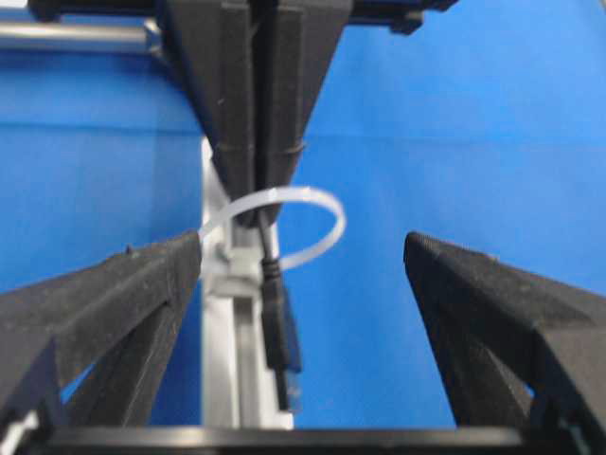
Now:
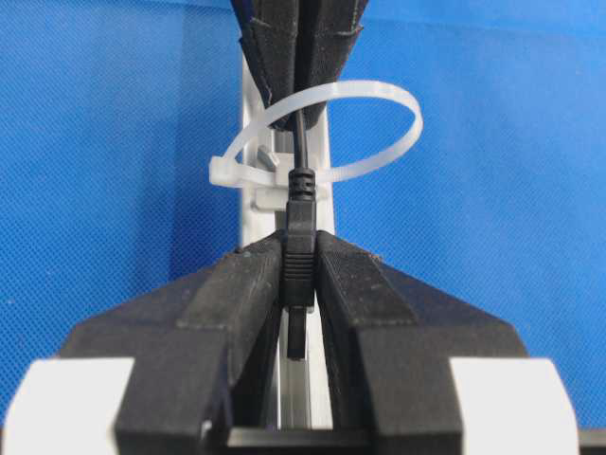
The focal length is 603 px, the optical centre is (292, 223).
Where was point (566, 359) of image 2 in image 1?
hidden
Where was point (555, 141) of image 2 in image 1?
[479, 236]
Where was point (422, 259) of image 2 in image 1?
[365, 340]
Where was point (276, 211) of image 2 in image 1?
[233, 297]
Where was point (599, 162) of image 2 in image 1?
[519, 253]
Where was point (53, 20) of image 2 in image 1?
[44, 144]
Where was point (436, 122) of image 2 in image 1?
[375, 223]
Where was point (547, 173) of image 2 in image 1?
hidden
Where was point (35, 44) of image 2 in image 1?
[28, 164]
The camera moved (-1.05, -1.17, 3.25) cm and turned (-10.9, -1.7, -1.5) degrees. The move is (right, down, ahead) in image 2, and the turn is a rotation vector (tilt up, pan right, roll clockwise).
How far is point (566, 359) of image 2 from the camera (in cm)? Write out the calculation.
Match in image 1: hidden, so can't triangulate
Depth ≈ 20.6 cm
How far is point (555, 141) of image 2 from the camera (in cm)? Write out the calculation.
Match in image 1: (479, 236)
Lens distortion: small
Without the rotation = (479, 236) rotated by (10.9, 1.7, 1.5) degrees = (503, 125)
Shift in x = 503 − 555 = -52 px
Pixels from centre = 503 − 292 = 211 px
Depth = (focal length × move right − pixels from centre × move ahead) / shift = (603 × (-1.05) − 211 × 3.25) / (-52) = (-633.15 − 685.75) / (-52) = -1318.9 / (-52) = 25.4 cm
